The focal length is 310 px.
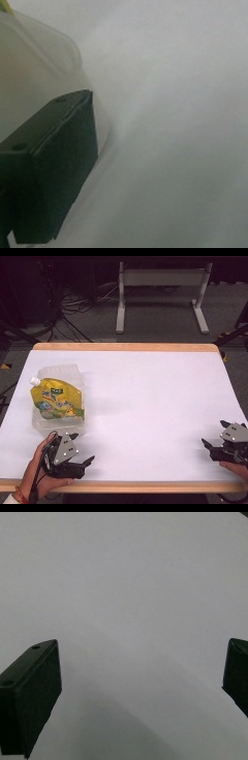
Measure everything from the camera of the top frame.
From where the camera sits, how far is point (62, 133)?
0.086m

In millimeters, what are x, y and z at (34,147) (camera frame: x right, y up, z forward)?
(-20, -5, 75)

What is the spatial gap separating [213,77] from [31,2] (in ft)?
0.527

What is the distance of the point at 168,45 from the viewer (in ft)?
0.585

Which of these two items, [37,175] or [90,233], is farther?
[90,233]

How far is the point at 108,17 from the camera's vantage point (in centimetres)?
20.9

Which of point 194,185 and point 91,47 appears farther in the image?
point 91,47

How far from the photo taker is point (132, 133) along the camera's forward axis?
15.6 cm

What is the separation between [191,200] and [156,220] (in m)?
0.017

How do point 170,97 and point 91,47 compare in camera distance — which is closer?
point 170,97

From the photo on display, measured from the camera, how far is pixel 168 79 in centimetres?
16.6

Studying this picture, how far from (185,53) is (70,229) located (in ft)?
0.354

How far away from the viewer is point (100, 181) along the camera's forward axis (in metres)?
0.148

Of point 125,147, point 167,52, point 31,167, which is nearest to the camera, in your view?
point 31,167

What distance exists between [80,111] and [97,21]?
132 millimetres

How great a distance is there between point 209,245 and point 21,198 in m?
0.075

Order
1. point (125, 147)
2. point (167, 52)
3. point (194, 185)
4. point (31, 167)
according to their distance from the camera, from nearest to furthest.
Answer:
point (31, 167)
point (194, 185)
point (125, 147)
point (167, 52)

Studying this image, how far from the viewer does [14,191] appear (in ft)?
0.254

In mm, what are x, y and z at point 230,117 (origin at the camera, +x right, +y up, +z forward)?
(51, 3, 141)

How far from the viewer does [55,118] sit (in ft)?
0.292

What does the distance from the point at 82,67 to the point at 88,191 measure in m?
0.079

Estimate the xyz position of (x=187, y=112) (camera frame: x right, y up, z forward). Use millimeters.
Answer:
(32, 6, 151)

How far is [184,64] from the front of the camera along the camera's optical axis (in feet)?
0.548
